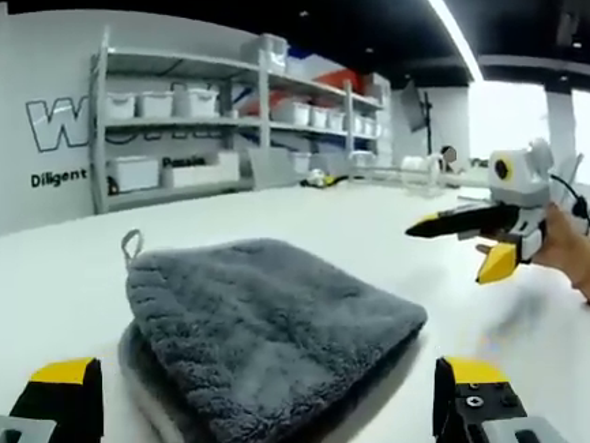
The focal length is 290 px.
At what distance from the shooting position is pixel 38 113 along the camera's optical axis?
5.098 ft

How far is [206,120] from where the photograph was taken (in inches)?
85.77

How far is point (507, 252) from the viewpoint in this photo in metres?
0.198

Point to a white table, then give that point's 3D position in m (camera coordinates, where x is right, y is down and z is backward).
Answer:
(29, 306), at (-0.308, 0.096, -0.219)

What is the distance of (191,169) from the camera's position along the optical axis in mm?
2354

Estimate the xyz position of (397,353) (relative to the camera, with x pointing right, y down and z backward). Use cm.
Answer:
(8.0, 9.8, -19.4)

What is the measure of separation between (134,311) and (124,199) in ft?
6.836

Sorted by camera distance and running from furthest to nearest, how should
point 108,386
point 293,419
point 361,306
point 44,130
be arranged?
point 44,130, point 361,306, point 108,386, point 293,419

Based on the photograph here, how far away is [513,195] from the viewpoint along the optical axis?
255 millimetres

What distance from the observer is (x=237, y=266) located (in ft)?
0.703

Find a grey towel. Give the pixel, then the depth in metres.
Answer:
(267, 340), 0.157 metres

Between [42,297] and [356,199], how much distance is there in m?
0.919

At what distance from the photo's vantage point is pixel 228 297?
178mm

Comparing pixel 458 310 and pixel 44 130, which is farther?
pixel 44 130

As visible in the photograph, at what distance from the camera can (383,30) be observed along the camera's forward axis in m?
3.425

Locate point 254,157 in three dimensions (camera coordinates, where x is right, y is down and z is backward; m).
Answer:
(-0.323, -0.518, -2.278)

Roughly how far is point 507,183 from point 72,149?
2.705 metres

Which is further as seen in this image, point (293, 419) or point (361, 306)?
point (361, 306)

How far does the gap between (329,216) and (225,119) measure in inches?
76.41
